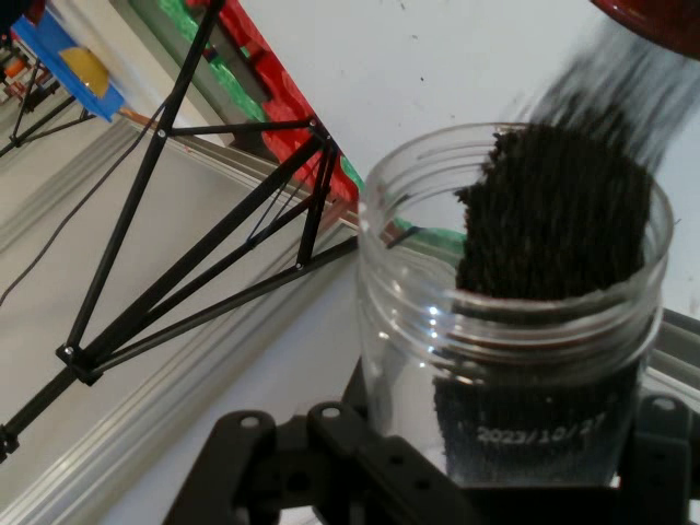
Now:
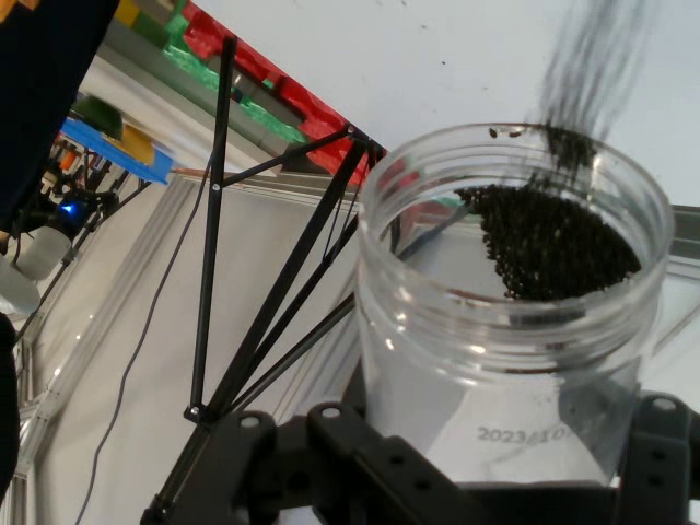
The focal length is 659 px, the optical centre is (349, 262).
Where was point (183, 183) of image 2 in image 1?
[128, 128]
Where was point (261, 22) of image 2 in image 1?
out of view
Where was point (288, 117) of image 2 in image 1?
[255, 92]
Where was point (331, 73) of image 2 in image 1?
[312, 57]
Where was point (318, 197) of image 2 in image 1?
[258, 181]
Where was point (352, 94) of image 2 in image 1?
[326, 85]
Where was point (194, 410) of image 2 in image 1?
[68, 350]
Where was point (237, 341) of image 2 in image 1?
[134, 299]
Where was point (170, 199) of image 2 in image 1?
[110, 139]
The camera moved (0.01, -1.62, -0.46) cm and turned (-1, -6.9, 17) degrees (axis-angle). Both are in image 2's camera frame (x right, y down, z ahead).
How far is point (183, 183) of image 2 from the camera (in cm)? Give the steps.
Match in image 1: (128, 128)
Lens distortion: small
With the camera's turn undone = (128, 128) rotated by (1, 6.9, -17) degrees = (182, 178)
Shift in y = 178 − 183 = -5 px, too small to triangulate
Estimated depth ≈ 257.4 cm
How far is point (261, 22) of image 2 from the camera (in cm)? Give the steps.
Match in image 1: out of view, so can't triangulate
Estimated depth ≈ 59.1 cm
